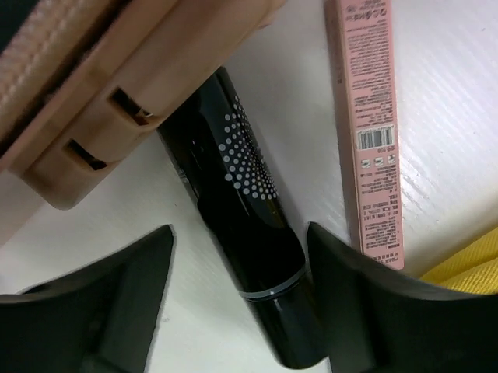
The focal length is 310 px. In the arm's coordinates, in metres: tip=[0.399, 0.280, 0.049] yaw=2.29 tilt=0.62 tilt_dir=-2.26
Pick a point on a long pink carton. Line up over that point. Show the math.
Long pink carton: at (373, 132)
Going straight down, the gripper lands at: (239, 228)
Offset right in the image ≈ 0.061 m
Offset up in the image ≈ 0.045 m
Image right, in the arm's axes = (cos(yaw), sin(yaw)) = (cos(2.29), sin(2.29)) = (-0.659, 0.752)
Image up, in the arm's axes = (-sin(yaw), cos(yaw)) = (-0.752, -0.659)
Move = offset right × image right + offset up × image up = 0.061 × (-0.659, 0.752) + 0.045 × (-0.752, -0.659) = (-0.074, 0.016) m
Target = tip + move = (0.399, 0.280) + (-0.074, 0.016) = (0.325, 0.296) m
Length of the move = √((-0.074)² + 0.016²) = 0.076 m
Lined up to begin with (within 0.02 m)? 0.076 ≥ 0.02, so no
